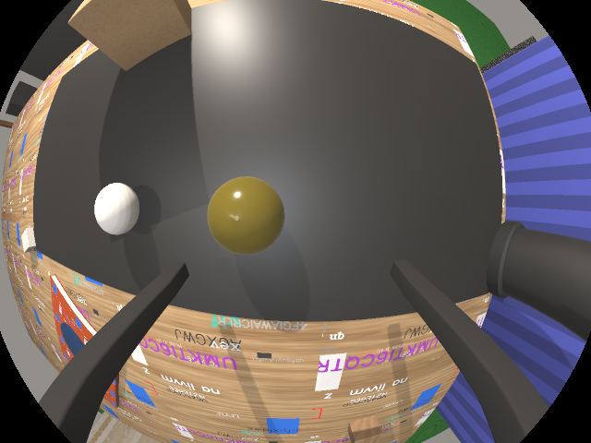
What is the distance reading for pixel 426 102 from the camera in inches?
4.62

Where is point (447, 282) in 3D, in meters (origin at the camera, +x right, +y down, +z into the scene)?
(0.133, 0.054, 0.130)

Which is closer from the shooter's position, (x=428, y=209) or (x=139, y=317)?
(x=139, y=317)

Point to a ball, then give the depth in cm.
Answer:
(246,215), 7.8 cm

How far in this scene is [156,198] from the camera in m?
0.113

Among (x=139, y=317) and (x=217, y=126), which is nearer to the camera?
(x=139, y=317)

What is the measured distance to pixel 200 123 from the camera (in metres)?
0.111

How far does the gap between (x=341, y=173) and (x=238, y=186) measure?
0.066 m

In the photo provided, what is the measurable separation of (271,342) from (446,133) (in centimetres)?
22.1

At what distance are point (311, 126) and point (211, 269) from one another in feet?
0.370

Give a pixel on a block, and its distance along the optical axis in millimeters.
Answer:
(363,428), 124 millimeters

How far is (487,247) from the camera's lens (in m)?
0.131

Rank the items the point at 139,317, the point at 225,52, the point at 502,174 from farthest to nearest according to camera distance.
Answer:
the point at 502,174 > the point at 225,52 > the point at 139,317

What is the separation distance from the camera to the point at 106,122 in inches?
4.09

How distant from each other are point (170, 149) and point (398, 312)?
209 millimetres

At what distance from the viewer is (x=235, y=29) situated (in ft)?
0.343

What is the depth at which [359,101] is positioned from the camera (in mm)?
115

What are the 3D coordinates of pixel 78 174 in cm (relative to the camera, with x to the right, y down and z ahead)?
(-22.0, -4.7, 10.5)

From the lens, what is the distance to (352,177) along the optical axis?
11.9 centimetres
